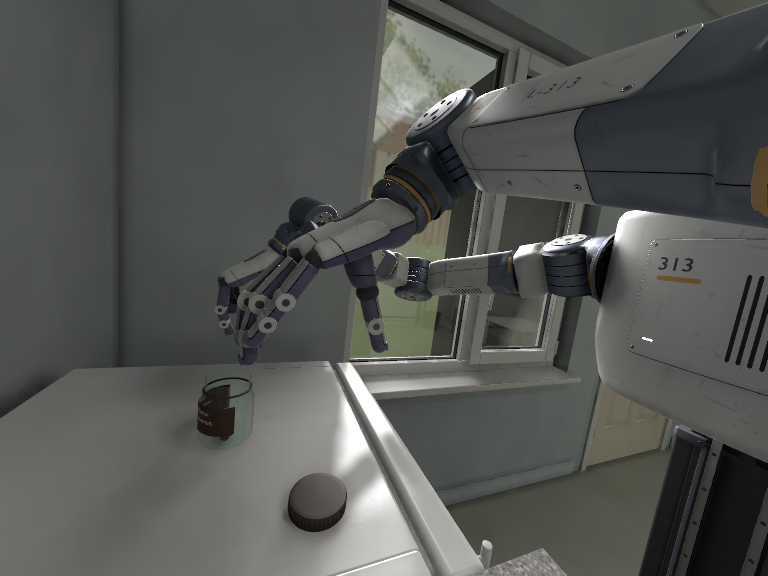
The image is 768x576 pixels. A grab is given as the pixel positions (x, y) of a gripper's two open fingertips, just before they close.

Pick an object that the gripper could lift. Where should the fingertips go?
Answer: [[279, 503], [354, 502]]

